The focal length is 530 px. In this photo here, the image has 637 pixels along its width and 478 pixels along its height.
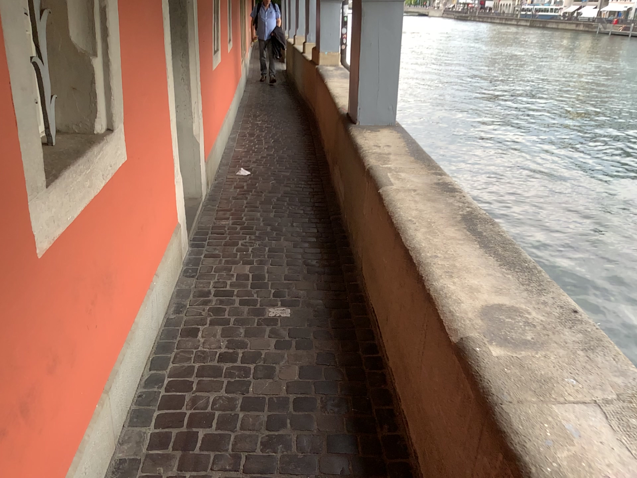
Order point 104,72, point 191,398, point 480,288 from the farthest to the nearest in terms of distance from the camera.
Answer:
point 191,398 → point 104,72 → point 480,288

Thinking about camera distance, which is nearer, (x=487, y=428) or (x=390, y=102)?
(x=487, y=428)

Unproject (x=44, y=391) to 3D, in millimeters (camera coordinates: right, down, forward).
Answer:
(-645, 364, 1273)

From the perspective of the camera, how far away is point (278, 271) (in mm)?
3074

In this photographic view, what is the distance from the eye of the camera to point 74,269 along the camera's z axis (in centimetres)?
148

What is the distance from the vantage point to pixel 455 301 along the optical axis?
1574 mm

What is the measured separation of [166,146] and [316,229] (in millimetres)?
1357

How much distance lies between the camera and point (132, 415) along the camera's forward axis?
1.92 meters

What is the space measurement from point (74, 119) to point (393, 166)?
1.65 metres

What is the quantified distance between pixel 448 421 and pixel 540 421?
0.34 metres

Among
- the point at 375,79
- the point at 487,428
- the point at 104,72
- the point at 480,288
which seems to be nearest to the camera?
the point at 487,428

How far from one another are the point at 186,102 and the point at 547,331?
8.55ft

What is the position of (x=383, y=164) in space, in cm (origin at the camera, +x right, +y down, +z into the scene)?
(39, -41, 293)

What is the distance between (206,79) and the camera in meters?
4.19

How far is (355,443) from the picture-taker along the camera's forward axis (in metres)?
1.85

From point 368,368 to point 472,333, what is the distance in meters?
0.91

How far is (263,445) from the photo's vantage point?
1.81 m

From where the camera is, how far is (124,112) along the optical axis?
1.92 m

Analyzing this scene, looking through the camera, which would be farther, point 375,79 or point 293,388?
point 375,79

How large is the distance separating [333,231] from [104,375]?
2.18m

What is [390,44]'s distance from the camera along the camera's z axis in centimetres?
367

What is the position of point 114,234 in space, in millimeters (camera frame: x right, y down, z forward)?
(-692, -18, 1843)

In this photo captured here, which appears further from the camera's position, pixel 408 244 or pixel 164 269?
pixel 164 269
